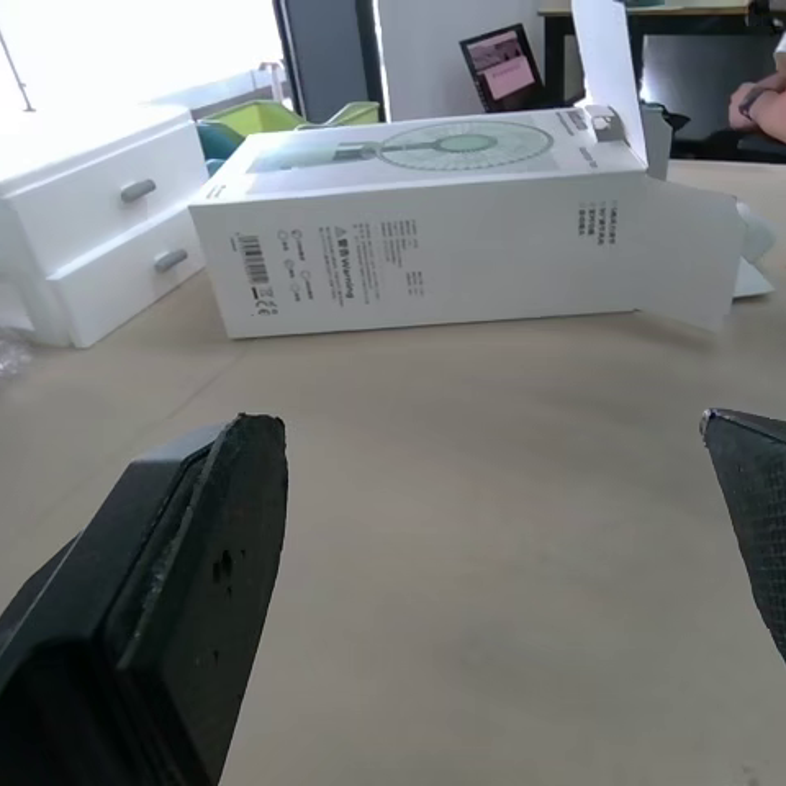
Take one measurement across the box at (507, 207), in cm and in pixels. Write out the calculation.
Actual size ~ 28.4 cm
Edges: (192, 213), (734, 203)
Apparent size = sqrt((734 - 192)**2 + (213 - 203)**2) = 542 px
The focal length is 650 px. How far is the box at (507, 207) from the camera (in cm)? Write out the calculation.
Depth = focal length * actual size / apparent size = 650 * 28.4 / 542 = 34.1 cm
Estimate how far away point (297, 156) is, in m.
0.402
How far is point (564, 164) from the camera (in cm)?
35.4
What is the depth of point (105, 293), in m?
0.393
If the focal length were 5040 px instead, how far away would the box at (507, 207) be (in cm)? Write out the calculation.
Depth = focal length * actual size / apparent size = 5040 * 28.4 / 542 = 264.1 cm
